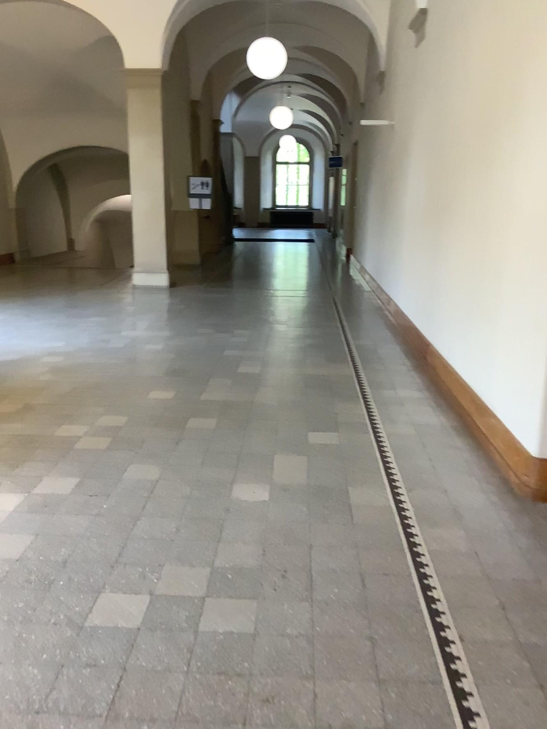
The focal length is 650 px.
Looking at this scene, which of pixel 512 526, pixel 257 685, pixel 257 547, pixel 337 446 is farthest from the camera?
pixel 337 446

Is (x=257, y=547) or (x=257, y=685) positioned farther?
(x=257, y=547)

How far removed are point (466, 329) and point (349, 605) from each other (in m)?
2.93

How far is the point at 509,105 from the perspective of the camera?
4066 millimetres

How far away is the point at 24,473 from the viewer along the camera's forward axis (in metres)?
3.45

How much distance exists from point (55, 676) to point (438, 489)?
6.79 feet

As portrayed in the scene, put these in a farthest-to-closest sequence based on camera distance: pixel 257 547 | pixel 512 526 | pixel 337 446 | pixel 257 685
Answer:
pixel 337 446 → pixel 512 526 → pixel 257 547 → pixel 257 685

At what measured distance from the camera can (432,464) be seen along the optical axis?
3.70 metres

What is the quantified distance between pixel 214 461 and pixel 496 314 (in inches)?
77.5

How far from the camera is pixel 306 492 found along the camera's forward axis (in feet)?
10.9

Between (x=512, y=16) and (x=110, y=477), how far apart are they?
3665 millimetres

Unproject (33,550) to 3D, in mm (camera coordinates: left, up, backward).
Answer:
(997, -773, -2721)

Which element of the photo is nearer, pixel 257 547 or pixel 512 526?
pixel 257 547

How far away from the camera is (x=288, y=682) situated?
6.68 ft

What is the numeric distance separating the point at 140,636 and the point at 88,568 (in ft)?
1.61

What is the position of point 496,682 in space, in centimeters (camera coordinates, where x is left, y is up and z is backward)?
(-69, -98, -204)

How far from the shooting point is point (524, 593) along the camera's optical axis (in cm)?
251

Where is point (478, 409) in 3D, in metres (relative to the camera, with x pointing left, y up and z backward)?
(-1.34, -0.29, -4.29)

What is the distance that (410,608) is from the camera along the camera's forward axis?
94.3 inches

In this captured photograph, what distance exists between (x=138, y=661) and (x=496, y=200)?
3.50m

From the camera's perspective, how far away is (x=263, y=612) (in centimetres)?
236

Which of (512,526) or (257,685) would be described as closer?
(257,685)

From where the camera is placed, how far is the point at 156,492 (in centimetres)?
328
